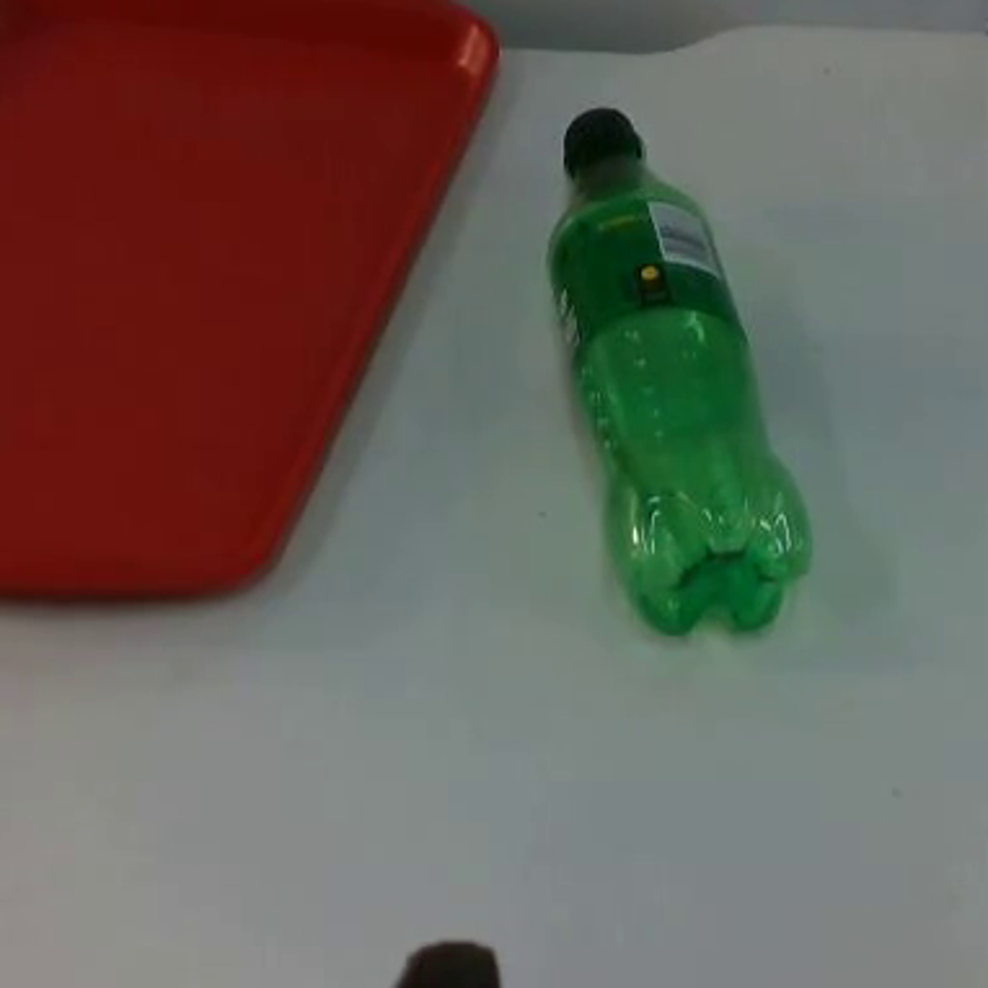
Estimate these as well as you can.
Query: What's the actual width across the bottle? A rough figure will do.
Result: 6 cm
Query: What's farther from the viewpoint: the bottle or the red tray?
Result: the red tray
